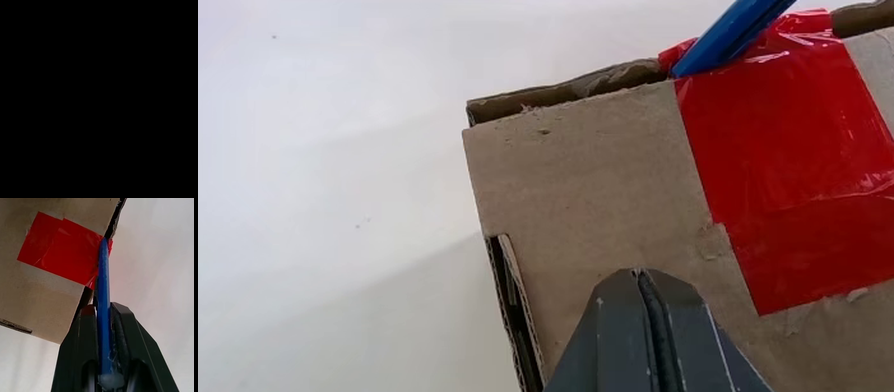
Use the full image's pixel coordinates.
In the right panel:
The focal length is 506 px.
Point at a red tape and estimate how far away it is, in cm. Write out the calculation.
Position in the image: (799, 185)
Opposite edges: (743, 60), (858, 288)
Size in pixels = √((858 - 743)² + (288 - 60)²) = 255 px
Physical size ≈ 5.6 cm
Distance = focal length · physical size / size in pixels = 506 · 5.6 / 255 = 11.1 cm
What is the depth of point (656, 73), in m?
0.123
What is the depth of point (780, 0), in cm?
11.0
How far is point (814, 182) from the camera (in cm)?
10.8
